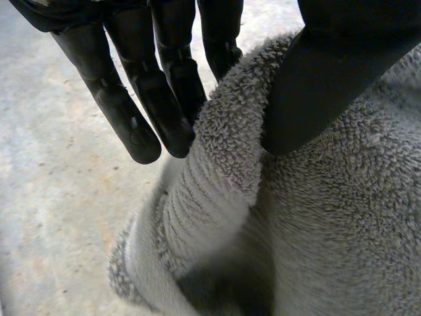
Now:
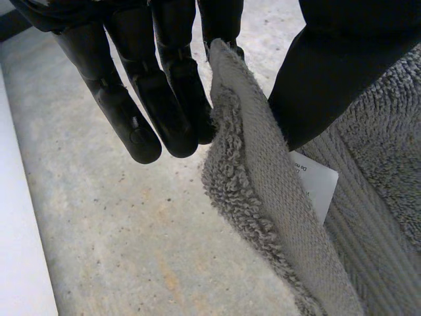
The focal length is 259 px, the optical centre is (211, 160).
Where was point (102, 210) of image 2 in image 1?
[47, 175]
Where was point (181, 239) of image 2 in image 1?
[124, 207]
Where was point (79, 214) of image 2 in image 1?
[23, 177]
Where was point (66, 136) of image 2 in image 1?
[14, 97]
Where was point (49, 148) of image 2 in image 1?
out of view
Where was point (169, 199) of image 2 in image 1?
[116, 168]
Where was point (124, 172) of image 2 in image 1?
[73, 138]
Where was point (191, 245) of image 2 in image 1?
[133, 212]
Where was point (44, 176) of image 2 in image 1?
out of view
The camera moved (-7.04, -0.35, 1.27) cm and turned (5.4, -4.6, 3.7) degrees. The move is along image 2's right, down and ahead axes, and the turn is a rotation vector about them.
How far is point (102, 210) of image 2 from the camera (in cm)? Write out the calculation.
Match in image 1: (47, 175)
Lens distortion: small
Corrected for the turn = (47, 175) rotated by (-5.4, 4.6, -3.7) degrees = (75, 208)
Disparity in x = 75 - 102 = -27 px
Pixels from centre = 75 - 211 = -136 px
Depth = (focal length · move right - pixels from centre · move ahead) / disparity = (259 · (-7.04) - (-136) · 1.27) / (-27) = (-1823.36 - (-172.72)) / (-27) = -1650.64 / (-27) = 61.1 cm
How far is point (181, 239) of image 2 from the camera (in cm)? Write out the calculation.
Match in image 1: (124, 207)
Lens distortion: small
Corrected for the turn = (124, 207) rotated by (-5.4, 4.6, -3.7) degrees = (149, 236)
Disparity in x = 149 - 181 = -32 px
Pixels from centre = 149 - 211 = -62 px
Depth = (focal length · move right - pixels from centre · move ahead) / disparity = (259 · (-7.04) - (-62) · 1.27) / (-32) = (-1823.36 - (-78.74)) / (-32) = -1744.62 / (-32) = 54.5 cm
